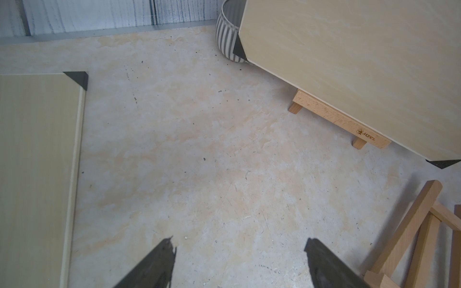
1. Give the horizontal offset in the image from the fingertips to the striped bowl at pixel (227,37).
left: 1.5 centimetres
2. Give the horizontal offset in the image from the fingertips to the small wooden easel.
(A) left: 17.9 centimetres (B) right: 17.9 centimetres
B
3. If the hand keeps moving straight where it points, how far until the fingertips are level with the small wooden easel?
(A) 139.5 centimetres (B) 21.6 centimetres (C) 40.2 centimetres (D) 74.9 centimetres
B
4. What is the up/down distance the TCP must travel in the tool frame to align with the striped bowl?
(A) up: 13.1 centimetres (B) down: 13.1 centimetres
A
